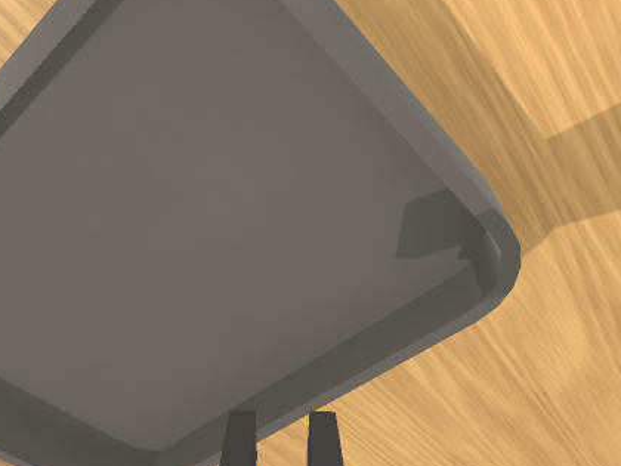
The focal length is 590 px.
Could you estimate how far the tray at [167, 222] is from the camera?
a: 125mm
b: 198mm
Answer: a
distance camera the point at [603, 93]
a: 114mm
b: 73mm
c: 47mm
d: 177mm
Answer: a
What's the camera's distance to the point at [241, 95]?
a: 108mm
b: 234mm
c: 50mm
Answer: a
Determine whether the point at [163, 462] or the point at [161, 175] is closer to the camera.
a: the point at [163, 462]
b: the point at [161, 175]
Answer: b
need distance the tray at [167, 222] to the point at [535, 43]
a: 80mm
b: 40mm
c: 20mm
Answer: a
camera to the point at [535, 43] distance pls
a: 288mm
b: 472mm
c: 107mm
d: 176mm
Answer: c
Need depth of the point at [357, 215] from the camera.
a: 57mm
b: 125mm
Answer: b
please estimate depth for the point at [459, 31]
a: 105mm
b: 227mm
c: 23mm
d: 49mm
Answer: a
